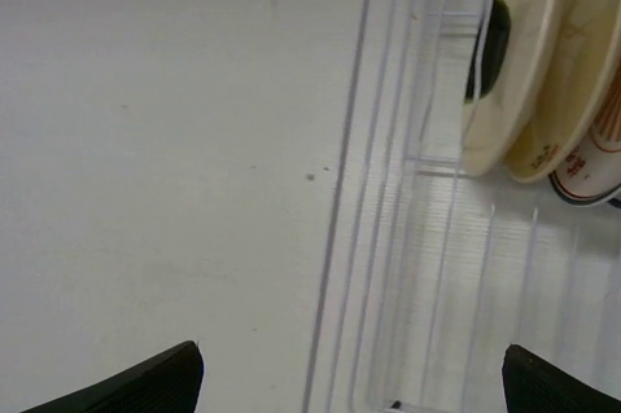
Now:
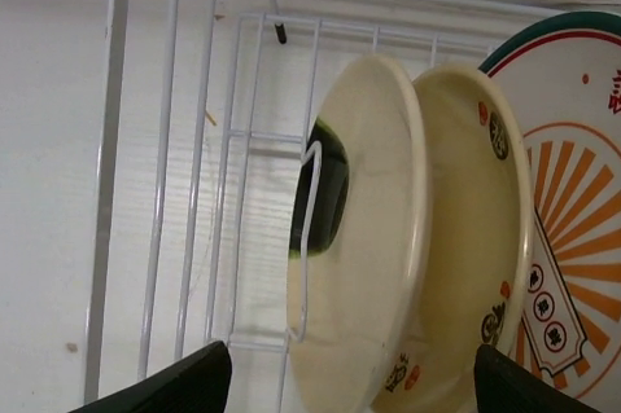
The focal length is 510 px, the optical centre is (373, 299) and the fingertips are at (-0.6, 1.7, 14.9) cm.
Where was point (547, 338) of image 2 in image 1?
out of view
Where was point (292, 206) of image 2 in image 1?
[467, 69]
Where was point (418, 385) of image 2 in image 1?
[555, 155]
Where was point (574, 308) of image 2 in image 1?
out of view
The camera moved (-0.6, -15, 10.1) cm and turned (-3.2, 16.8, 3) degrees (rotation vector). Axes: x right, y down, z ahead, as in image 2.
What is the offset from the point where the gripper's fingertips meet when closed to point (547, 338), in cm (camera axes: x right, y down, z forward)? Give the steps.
Match in image 1: out of view, so can't triangulate
Depth: about 18.8 cm
Right of the camera = (x - centre x) * depth / focal length = (547 - 373) * 18.8 / 510 = 6.4 cm
Down from the camera = (y - centre y) * depth / focal length = (338 - 299) * 18.8 / 510 = 1.4 cm
Offset = (right, down, depth) - fingertips = (6.4, 1.4, 18.8) - (-0.6, 1.7, 14.9) = (7.0, -0.3, 3.9) cm
If I closed now, would that point be between the fingertips? no
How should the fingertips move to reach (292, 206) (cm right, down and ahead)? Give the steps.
Match in image 1: (467, 69)
Lens distortion: small
With the camera's turn undone = (467, 69) rotated by (3.2, -16.8, -3) degrees = (304, 35)
Parallax in y = 35 - 206 = -171 px
Pixels from centre = 35 - 299 = -264 px
Depth = (focal length * move down - pixels from centre * move ahead) / parallax = (510 * (-15) - (-264) * 10.1) / (-171) = (-7650 - (-2666.4)) / (-171) = -4983.6 / (-171) = 29.1 cm
Right of the camera = (x - centre x) * depth / focal length = (292 - 373) * 29.1 / 510 = -4.6 cm
Down from the camera = (y - centre y) * depth / focal length = (206 - 299) * 29.1 / 510 = -5.3 cm
Offset = (right, down, depth) - fingertips = (-4.6, -5.3, 29.1) - (-0.6, 1.7, 14.9) = (-4.0, -7.0, 14.2) cm
If I closed now, would that point be between the fingertips? no
